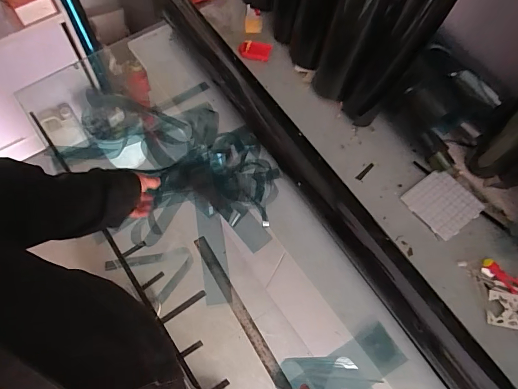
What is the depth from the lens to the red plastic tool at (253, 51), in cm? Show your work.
Edge pixels: (238, 48), (271, 53)
Actual span across the line of sight ~ 10.2 cm
Apparent span = sqrt((271 - 238)**2 + (53 - 48)**2) = 33 px
Focal length ~ 350 px
Depth = focal length * actual span / apparent span = 350 * 10.2 / 33 = 108.2 cm
